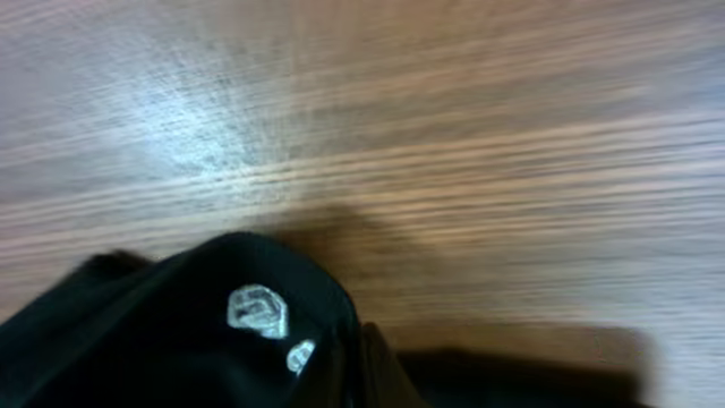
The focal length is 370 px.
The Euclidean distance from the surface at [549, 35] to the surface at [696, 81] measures 3.5 centimetres.
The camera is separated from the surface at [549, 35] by 8.9 centimetres.
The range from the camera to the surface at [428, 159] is 10.2 centimetres.
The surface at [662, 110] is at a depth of 8.8 centimetres.
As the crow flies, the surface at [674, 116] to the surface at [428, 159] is 6.0 centimetres.
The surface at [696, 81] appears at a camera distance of 8.6 centimetres.
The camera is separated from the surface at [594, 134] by 9.3 centimetres.
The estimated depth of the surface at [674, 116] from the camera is 8.8 centimetres.
